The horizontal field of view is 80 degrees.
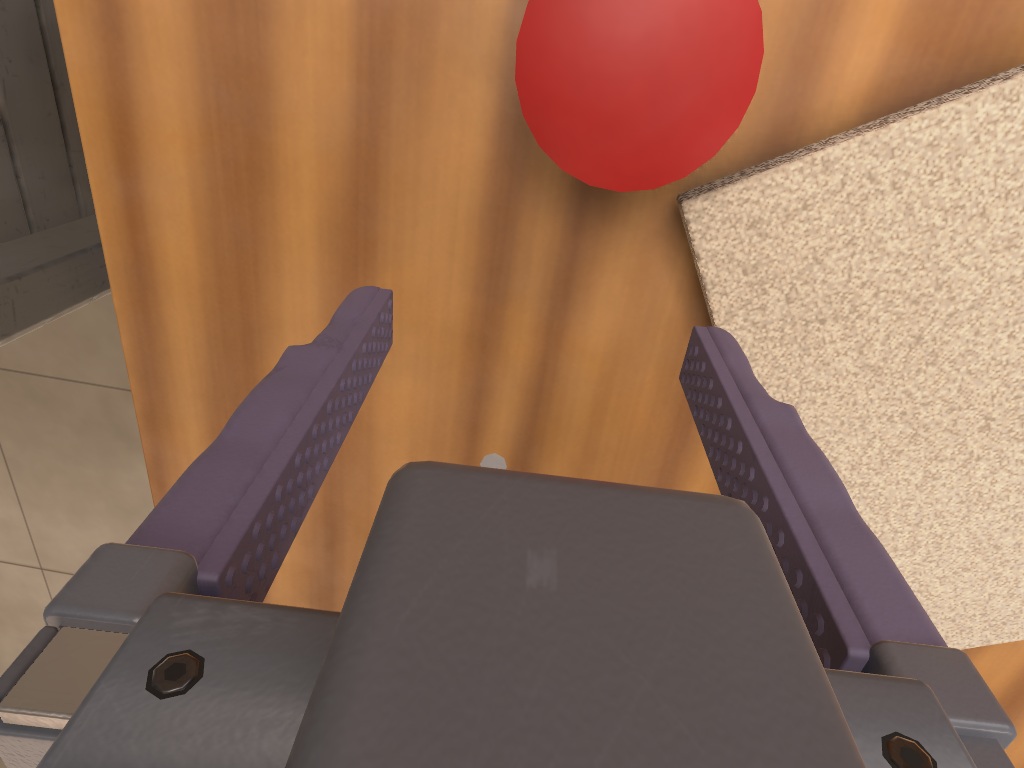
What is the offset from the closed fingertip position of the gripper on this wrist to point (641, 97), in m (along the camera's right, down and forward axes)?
(0.029, -0.068, 0.005)

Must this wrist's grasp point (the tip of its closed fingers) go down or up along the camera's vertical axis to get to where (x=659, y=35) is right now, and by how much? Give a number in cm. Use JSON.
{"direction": "up", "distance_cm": 8.1}

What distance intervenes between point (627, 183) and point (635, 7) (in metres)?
0.046

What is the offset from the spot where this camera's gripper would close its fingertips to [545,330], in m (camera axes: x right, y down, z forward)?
(0.009, -0.013, 0.133)

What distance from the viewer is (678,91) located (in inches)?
6.74

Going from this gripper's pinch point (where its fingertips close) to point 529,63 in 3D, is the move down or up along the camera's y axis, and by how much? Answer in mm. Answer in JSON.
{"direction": "up", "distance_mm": 79}

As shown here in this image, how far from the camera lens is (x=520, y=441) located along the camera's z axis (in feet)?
1.095

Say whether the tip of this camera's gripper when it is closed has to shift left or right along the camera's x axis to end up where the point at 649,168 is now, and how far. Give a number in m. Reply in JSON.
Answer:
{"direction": "right", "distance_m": 0.034}

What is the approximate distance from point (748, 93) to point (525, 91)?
6.4cm

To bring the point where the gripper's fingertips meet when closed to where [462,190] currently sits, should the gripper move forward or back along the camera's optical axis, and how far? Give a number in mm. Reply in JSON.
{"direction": "forward", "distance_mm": 106}

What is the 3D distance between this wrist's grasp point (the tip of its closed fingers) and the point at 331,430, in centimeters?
6.9

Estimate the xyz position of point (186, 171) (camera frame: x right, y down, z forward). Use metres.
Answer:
(-0.152, -0.099, 0.283)

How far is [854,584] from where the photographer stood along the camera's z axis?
0.284ft

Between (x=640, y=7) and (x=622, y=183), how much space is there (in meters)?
0.046

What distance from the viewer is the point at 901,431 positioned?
0.941 ft

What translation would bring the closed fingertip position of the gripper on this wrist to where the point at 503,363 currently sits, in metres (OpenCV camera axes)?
(-0.012, 0.003, 0.144)

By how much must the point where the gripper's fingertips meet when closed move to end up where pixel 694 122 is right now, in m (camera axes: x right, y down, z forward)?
(0.045, -0.062, 0.008)

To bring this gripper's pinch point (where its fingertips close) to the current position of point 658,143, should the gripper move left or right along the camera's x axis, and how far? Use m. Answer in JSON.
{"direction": "right", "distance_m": 0.036}

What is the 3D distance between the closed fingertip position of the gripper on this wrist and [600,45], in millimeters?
82

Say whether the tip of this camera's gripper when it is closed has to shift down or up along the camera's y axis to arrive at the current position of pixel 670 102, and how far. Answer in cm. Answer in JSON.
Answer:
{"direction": "up", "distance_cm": 6.6}
